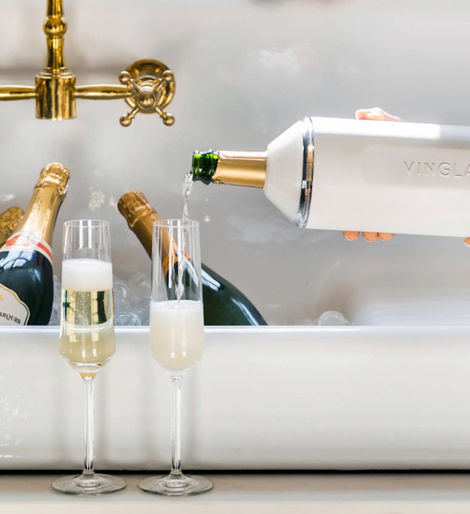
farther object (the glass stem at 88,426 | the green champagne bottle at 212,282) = green champagne bottle
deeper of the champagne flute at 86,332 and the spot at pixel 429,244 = spot at pixel 429,244
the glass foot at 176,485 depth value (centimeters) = 98.0
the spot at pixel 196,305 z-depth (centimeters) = 97.1
